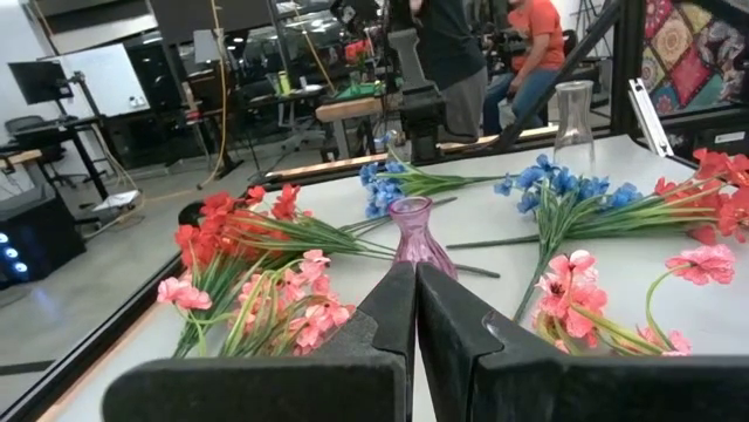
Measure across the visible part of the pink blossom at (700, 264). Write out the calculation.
Physical size ≈ 2.6 cm
Opposite edges: (699, 248), (702, 284)
Size in the image = √((702 - 699)² + (284 - 248)²) = 36 px
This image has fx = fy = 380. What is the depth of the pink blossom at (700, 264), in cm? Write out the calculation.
Distance = focal length · physical size / size in the image = 380 · 2.6 / 36 = 27.4 cm
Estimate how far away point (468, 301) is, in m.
0.08
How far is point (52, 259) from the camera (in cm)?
288.4
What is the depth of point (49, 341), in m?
2.04
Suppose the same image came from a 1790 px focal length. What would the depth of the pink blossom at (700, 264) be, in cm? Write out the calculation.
Distance = focal length · physical size / size in the image = 1790 · 2.6 / 36 = 129.3 cm
